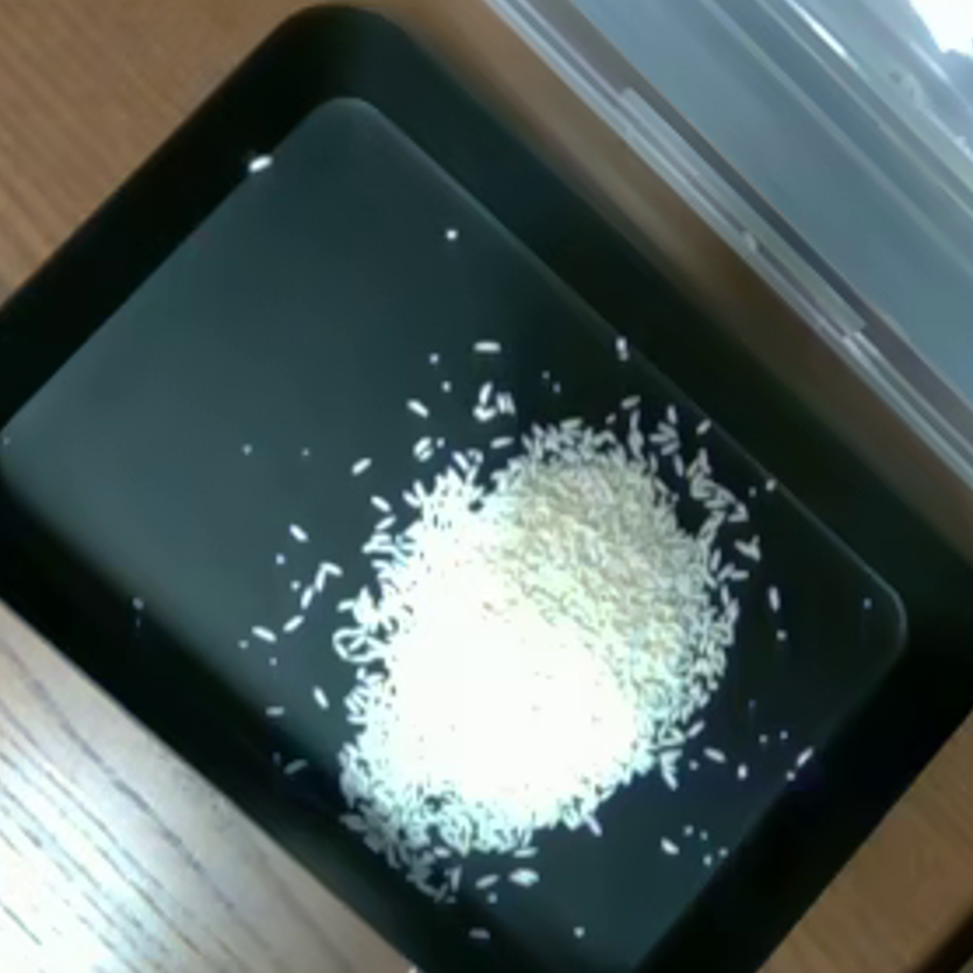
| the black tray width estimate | 7.9 inches |
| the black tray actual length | 11.3 inches |
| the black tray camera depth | 13.7 inches |
